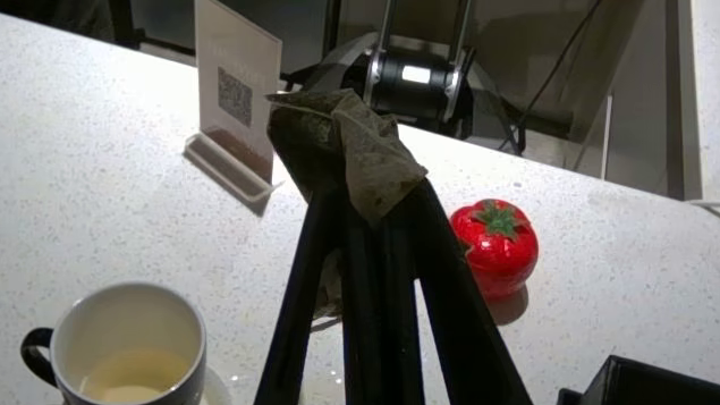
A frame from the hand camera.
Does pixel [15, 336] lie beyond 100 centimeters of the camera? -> No.
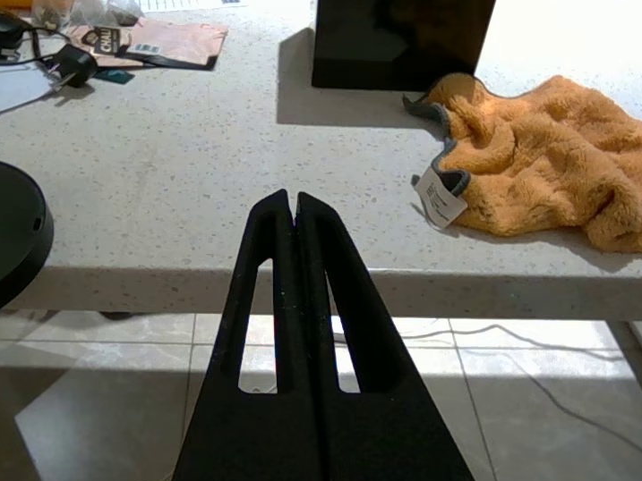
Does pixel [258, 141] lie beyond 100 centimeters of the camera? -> No.
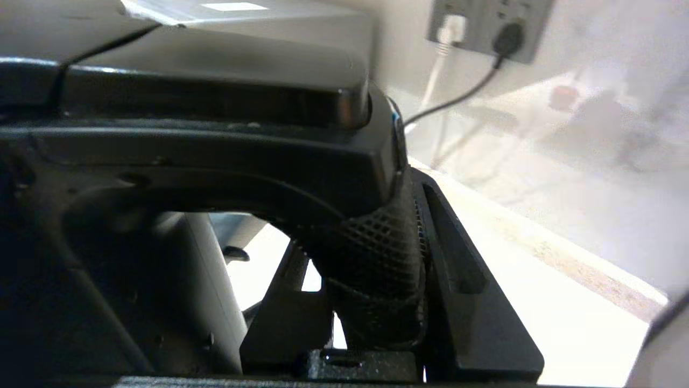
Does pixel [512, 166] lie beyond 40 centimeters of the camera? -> Yes.
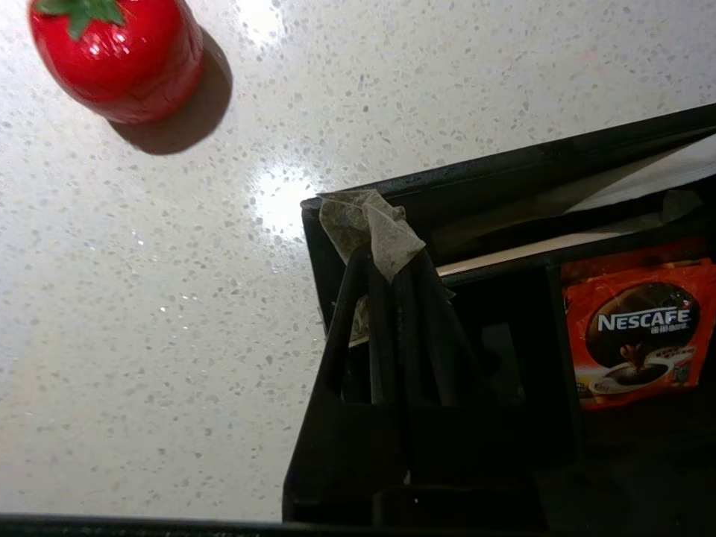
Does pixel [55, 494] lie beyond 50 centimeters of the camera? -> No.
